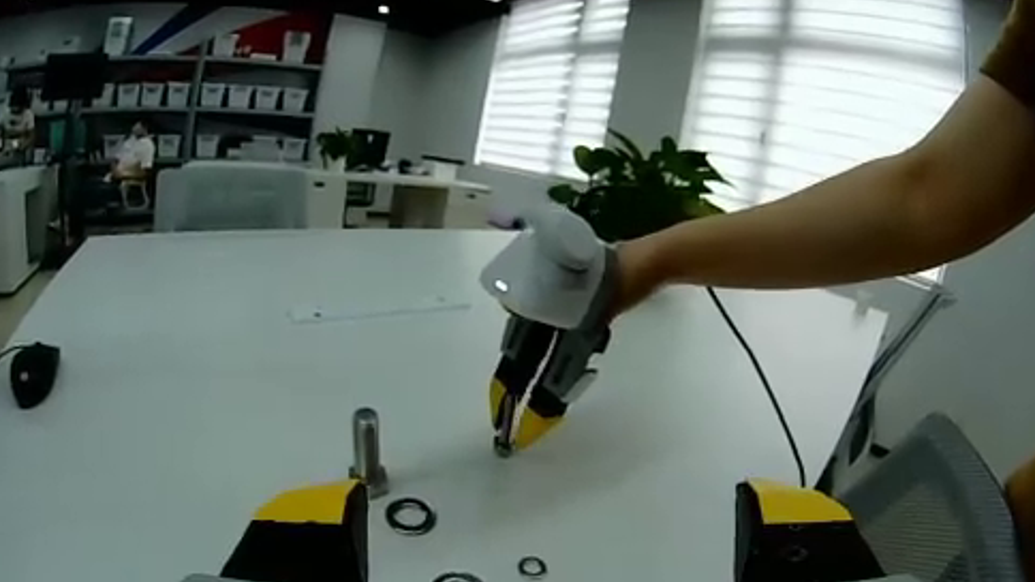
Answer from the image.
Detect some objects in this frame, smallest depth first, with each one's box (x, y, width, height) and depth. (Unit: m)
silver metal bolt: [349, 407, 40, 92]; 0.289 m
gray mesh chair: [154, 160, 154, 71]; 0.923 m
green potted plant: [547, 131, 178, 111]; 0.976 m
green potted plant: [314, 128, 41, 43]; 3.356 m
white storage box: [199, 83, 28, 26]; 3.703 m
white storage box: [252, 86, 28, 25]; 4.174 m
white storage box: [282, 30, 28, 34]; 4.265 m
white storage box: [282, 88, 26, 25]; 4.428 m

